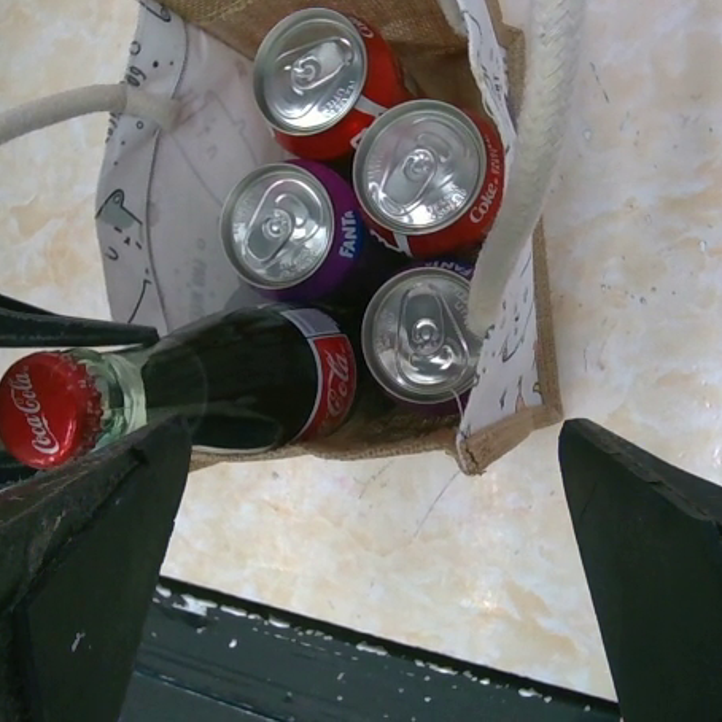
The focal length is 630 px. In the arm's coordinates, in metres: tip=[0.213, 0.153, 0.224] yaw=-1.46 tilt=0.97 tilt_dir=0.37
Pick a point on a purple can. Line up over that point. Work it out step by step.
Purple can: at (298, 244)
Going straight down, the gripper lands at: (473, 409)
Offset right in the picture ≈ -0.072 m
Offset up in the picture ≈ 0.069 m
Picture right, in the arm's axes = (cos(yaw), sin(yaw)) = (cos(-1.46), sin(-1.46)) = (0.111, -0.994)
Picture up, in the arm's axes = (-sin(yaw), cos(yaw)) = (0.994, 0.111)
Move = offset right × picture right + offset up × picture up = -0.072 × (0.111, -0.994) + 0.069 × (0.994, 0.111) = (0.061, 0.079) m
Goal = tip + move = (0.213, 0.153) + (0.061, 0.079) = (0.274, 0.232) m
Length of the move = √(0.061² + 0.079²) = 0.100 m
Lined up to begin with (within 0.02 m)? 0.100 ≥ 0.02, so no
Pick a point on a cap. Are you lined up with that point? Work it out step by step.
Cap: at (46, 395)
Going straight down, the gripper lands at: (473, 409)
Offset right in the picture ≈ -0.070 m
Offset up in the picture ≈ 0.009 m
Picture right, in the arm's axes = (cos(yaw), sin(yaw)) = (cos(-1.46), sin(-1.46)) = (0.111, -0.994)
Picture up, in the arm's axes = (-sin(yaw), cos(yaw)) = (0.994, 0.111)
Move = offset right × picture right + offset up × picture up = -0.070 × (0.111, -0.994) + 0.009 × (0.994, 0.111) = (0.001, 0.071) m
Goal = tip + move = (0.213, 0.153) + (0.001, 0.071) = (0.214, 0.224) m
Length of the move = √(0.001² + 0.071²) = 0.071 m
Lined up (within 0.02 m)? 0.071 ≥ 0.02, so no
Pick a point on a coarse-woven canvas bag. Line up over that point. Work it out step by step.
Coarse-woven canvas bag: at (166, 182)
Going straight down, the gripper lands at: (473, 409)
Offset right in the picture ≈ -0.144 m
Offset up in the picture ≈ 0.106 m
Picture right, in the arm's axes = (cos(yaw), sin(yaw)) = (cos(-1.46), sin(-1.46)) = (0.111, -0.994)
Picture up, in the arm's axes = (-sin(yaw), cos(yaw)) = (0.994, 0.111)
Move = offset right × picture right + offset up × picture up = -0.144 × (0.111, -0.994) + 0.106 × (0.994, 0.111) = (0.089, 0.155) m
Goal = tip + move = (0.213, 0.153) + (0.089, 0.155) = (0.302, 0.308) m
Length of the move = √(0.089² + 0.155²) = 0.179 m
Lined up to begin with (within 0.02 m)? 0.179 ≥ 0.02, so no
